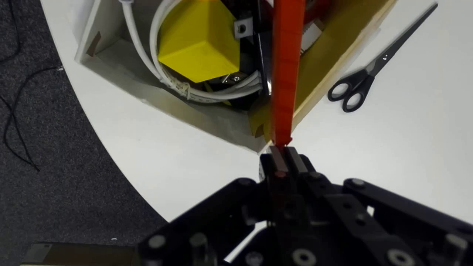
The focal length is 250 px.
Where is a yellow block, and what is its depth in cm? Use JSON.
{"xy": [199, 45], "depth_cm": 18.4}
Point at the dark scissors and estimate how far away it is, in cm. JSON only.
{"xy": [357, 82], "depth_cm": 31.8}
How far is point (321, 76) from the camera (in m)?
0.22
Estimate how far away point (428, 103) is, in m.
0.34
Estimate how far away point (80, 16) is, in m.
0.26
